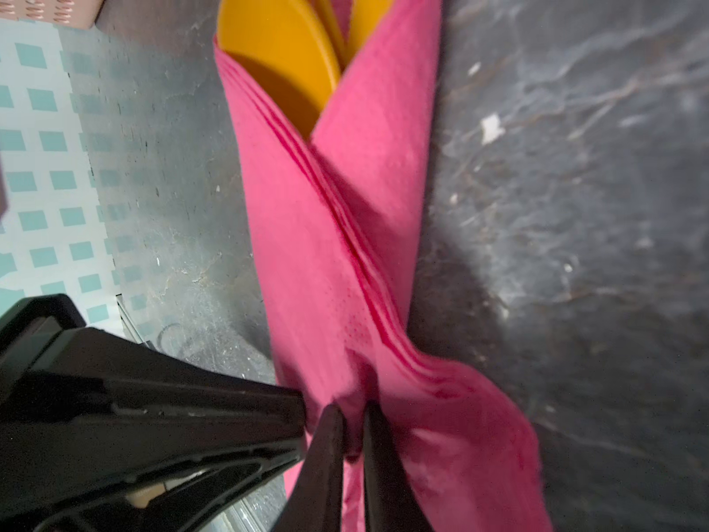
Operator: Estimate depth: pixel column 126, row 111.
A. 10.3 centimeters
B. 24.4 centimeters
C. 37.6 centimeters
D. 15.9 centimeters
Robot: B.
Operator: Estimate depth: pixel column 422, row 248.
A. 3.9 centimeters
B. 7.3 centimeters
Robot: B.
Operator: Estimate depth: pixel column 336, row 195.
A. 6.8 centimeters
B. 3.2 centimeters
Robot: A.
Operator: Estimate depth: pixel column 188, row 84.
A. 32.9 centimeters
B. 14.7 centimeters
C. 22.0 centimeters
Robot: B.
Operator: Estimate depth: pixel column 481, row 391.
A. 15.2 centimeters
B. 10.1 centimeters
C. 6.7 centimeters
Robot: C.
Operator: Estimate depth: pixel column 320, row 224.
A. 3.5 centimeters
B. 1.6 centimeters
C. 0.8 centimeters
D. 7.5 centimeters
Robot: D.
